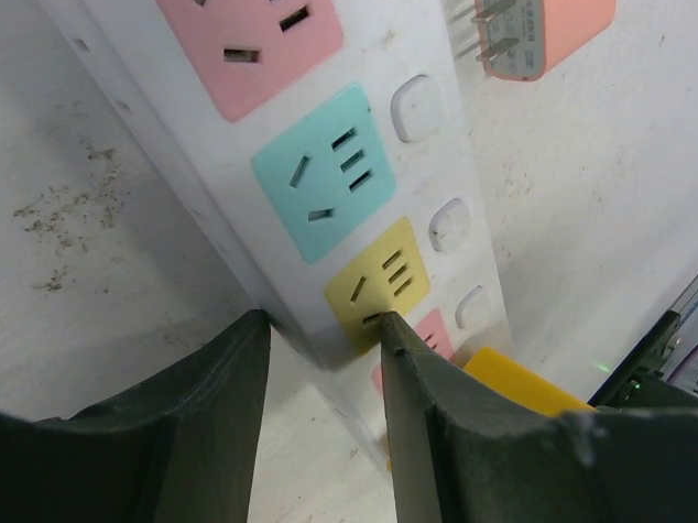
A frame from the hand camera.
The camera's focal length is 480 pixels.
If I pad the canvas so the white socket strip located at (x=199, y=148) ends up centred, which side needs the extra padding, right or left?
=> left
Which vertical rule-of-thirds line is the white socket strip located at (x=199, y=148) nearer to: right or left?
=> left
